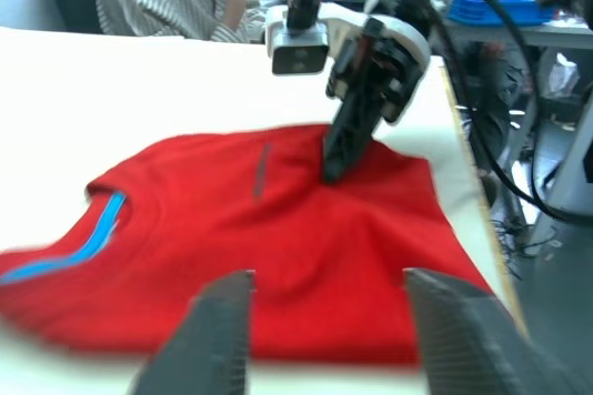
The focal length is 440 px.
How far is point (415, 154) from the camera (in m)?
0.360
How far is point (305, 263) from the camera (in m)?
0.233
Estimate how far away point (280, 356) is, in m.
0.192
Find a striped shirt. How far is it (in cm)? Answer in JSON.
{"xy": [132, 9], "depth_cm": 93.5}
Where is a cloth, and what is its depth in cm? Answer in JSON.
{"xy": [207, 206], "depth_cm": 28.2}
